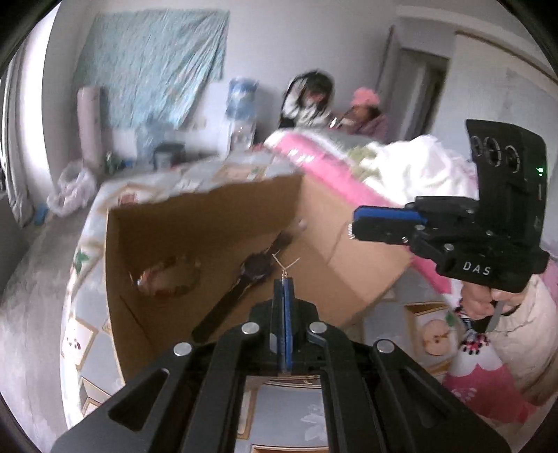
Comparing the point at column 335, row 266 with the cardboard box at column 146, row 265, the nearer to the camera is the cardboard box at column 146, row 265.
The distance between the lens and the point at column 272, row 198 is 337 mm.
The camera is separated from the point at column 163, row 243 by 264 mm.
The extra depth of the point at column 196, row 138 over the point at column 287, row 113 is 285 mm.
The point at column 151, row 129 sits 1328 mm from the camera.
